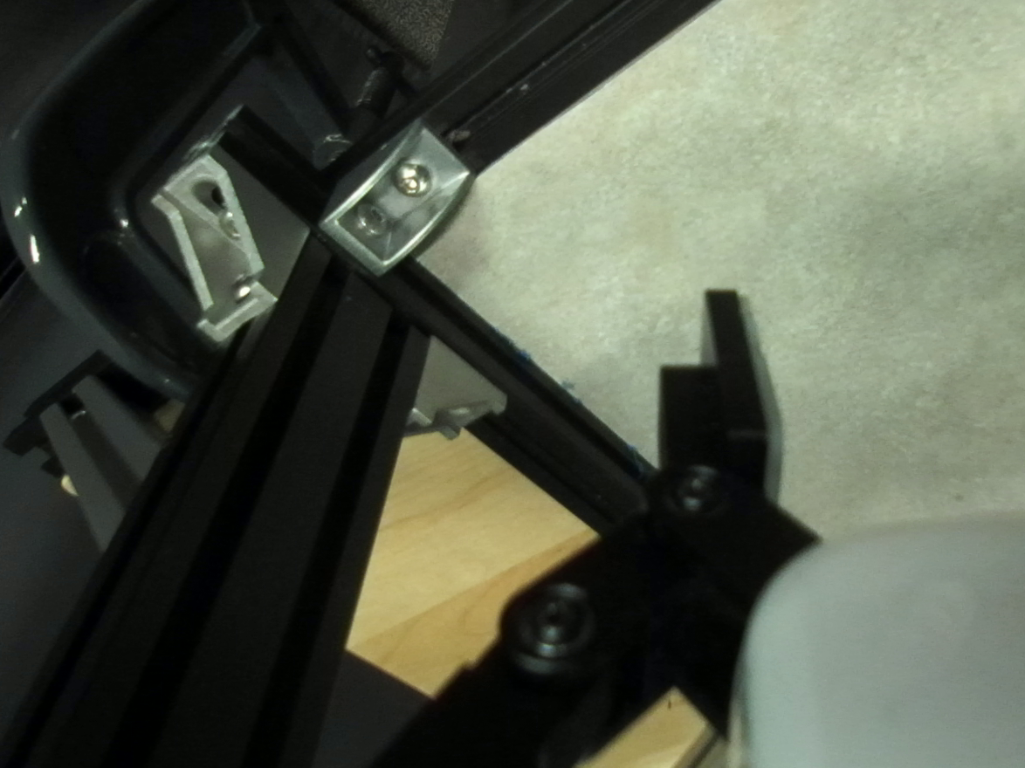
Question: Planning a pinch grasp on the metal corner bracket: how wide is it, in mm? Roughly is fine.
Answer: 21

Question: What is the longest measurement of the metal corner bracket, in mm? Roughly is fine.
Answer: 35

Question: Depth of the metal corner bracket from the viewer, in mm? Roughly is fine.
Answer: 226

